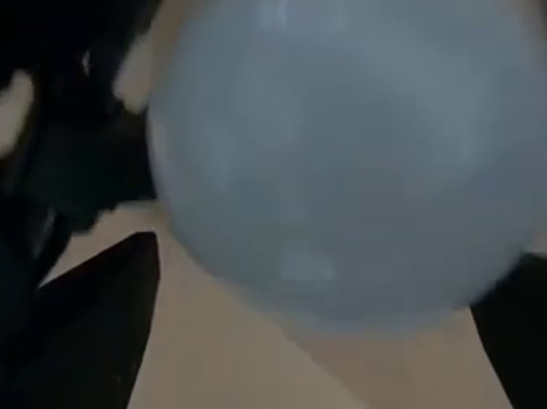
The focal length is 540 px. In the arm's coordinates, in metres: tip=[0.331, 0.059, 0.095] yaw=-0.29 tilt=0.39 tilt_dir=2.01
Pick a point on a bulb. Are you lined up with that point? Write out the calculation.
Bulb: pixel (353, 106)
Where the gripper would land: (357, 187)
Gap right in the image ≈ 0.012 m
Gap up in the image ≈ 0.027 m
Image right, in the arm's axes = (cos(yaw), sin(yaw)) = (cos(-0.29), sin(-0.29)) = (0.958, -0.286)
Image up, in the arm's axes = (-sin(yaw), cos(yaw)) = (0.286, 0.958)
Move = gap right · image right + gap up · image up = 0.012 · (0.958, -0.286) + 0.027 · (0.286, 0.958) = (0.019, 0.022) m
Target = tip + move = (0.331, 0.059) + (0.019, 0.022) = (0.350, 0.081) m
Distance to move = √(0.019² + 0.022²) = 0.029 m
Lined up (within 0.02 m)? 0.029 ≥ 0.02, so no
